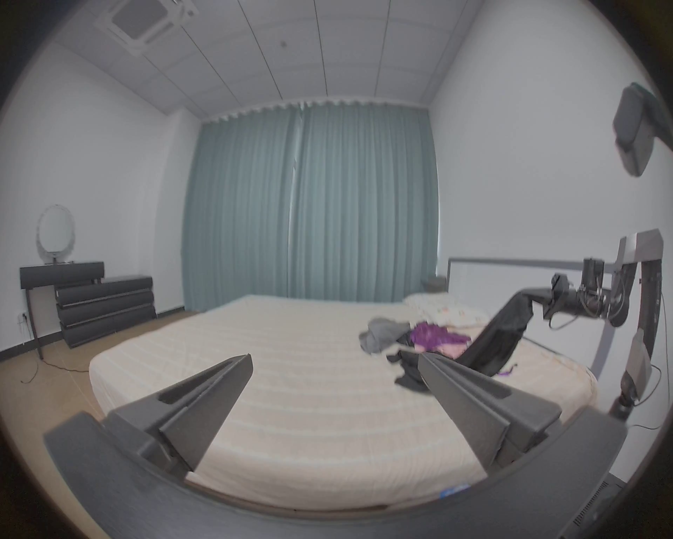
Input: Of point (177, 212) and point (362, 421), which is a longer way from the camera?
Output: Point (177, 212) is further.
Input: Find the distance between point (362, 421) and point (399, 410).
Output: Estimated: 11 cm.
Input: How far is point (409, 286) located from point (425, 283)?
Output: Looks like 19 cm.
Input: How far into the scene is point (399, 410), counting from the camera?
Output: 40 cm, roughly.
Input: Need depth of point (421, 124) from the camera.
Output: Maybe 178 cm.
Input: What's the range from the camera to point (425, 283)?
Output: About 190 cm.
Input: how far between point (285, 294) and point (177, 212)
Output: Roughly 189 cm in a straight line.
Input: I want to know how far point (409, 286) is from the camera.
Output: 195 cm.
